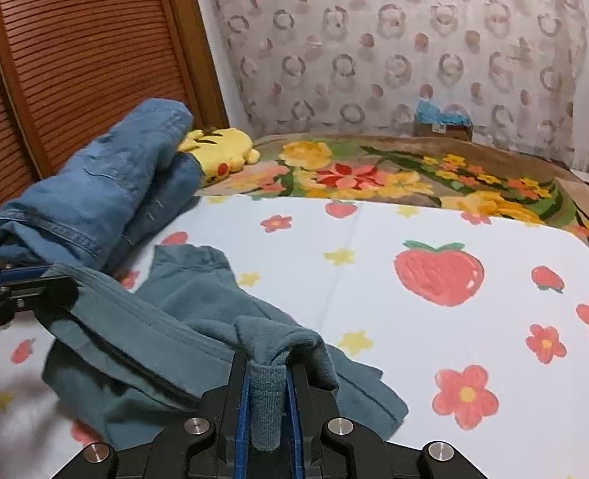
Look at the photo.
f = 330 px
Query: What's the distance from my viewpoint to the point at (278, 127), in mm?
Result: Around 2181 mm.
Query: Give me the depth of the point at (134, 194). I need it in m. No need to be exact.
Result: I'd estimate 0.31 m.
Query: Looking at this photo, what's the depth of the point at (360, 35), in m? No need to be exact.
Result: The depth is 1.61 m.
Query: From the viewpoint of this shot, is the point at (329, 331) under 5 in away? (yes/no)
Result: No.
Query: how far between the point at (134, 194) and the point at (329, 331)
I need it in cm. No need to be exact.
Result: 23 cm or so.
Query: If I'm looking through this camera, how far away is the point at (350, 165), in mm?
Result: Around 1138 mm.
